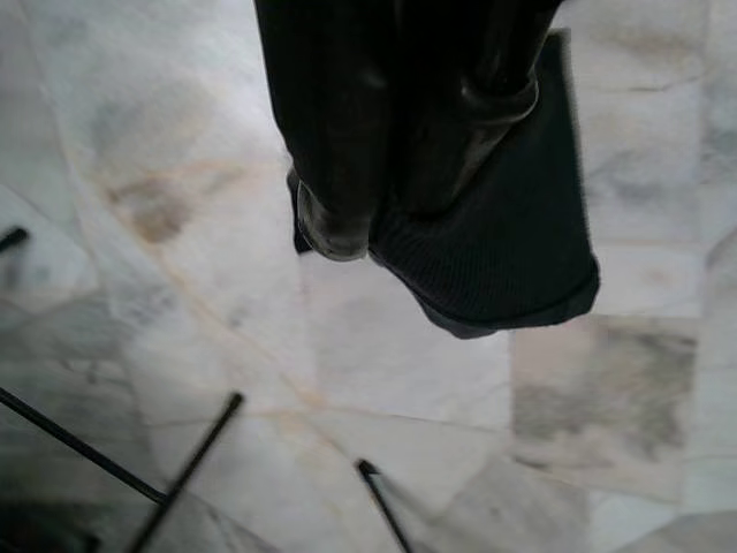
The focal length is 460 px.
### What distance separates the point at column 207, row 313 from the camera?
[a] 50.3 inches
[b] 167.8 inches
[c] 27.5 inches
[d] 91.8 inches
c

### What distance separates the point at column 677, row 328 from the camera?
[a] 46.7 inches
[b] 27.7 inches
b

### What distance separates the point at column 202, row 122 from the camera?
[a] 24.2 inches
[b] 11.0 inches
a

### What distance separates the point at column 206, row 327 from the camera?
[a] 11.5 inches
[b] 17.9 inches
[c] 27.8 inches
c

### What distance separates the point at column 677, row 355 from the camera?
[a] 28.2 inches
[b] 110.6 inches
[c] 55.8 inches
a

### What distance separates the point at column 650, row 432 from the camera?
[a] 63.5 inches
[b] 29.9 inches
b

